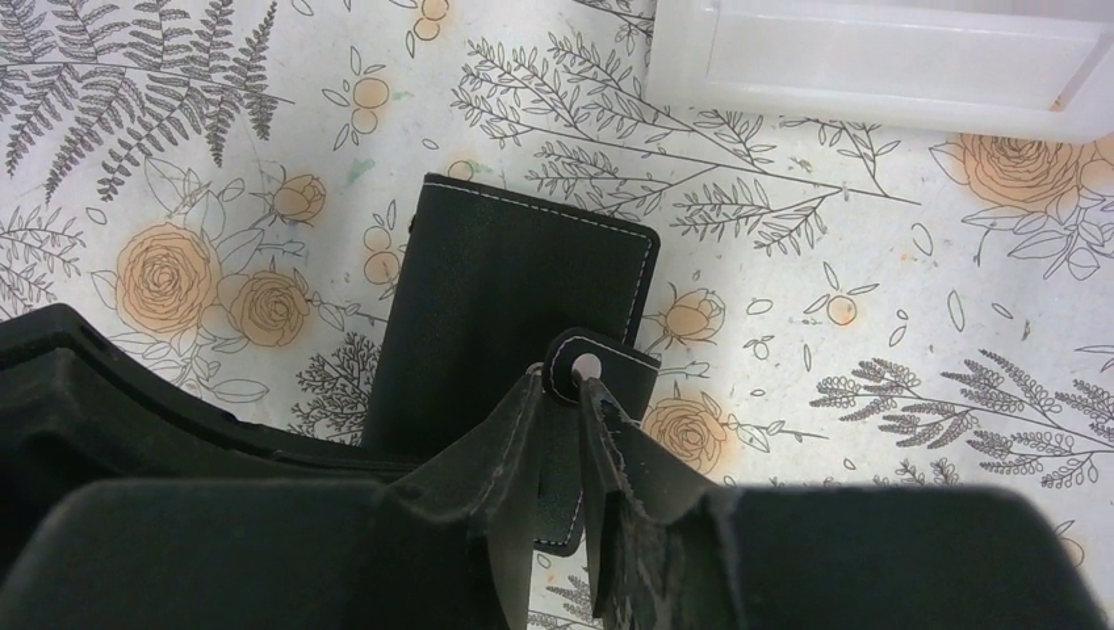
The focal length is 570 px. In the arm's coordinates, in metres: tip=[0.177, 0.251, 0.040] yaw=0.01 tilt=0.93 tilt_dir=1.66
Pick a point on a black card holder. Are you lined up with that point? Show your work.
Black card holder: pixel (527, 268)
Spot straight below the gripper: (565, 387)
Error right in the picture ≈ -0.012 m
Error up in the picture ≈ 0.035 m
Picture right, in the arm's axes = (cos(yaw), sin(yaw)) = (cos(0.01), sin(0.01)) = (1.000, 0.010)
Picture up, in the arm's axes = (-sin(yaw), cos(yaw)) = (-0.010, 1.000)
Move = error right · picture right + error up · picture up = -0.012 · (1.000, 0.010) + 0.035 · (-0.010, 1.000) = (-0.012, 0.035) m
Goal = tip + move = (0.177, 0.251) + (-0.012, 0.035) = (0.165, 0.286) m
Length of the move = √((-0.012)² + 0.035²) = 0.037 m
Lined up (within 0.02 m)? 0.037 ≥ 0.02, so no
